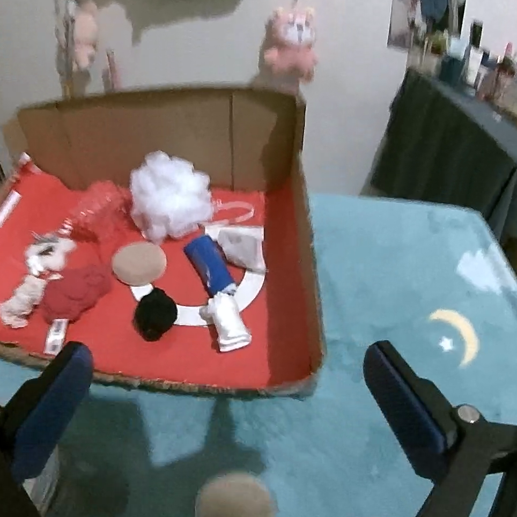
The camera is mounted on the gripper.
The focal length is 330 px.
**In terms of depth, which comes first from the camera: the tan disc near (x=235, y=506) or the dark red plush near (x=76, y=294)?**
The tan disc.

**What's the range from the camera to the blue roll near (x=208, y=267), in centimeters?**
31 centimeters.

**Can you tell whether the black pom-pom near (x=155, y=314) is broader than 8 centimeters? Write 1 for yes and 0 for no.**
0

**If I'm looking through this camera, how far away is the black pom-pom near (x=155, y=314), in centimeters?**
26 centimeters.

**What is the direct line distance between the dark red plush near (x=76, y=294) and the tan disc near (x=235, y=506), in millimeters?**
215 millimeters.

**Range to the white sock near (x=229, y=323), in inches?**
10 inches.

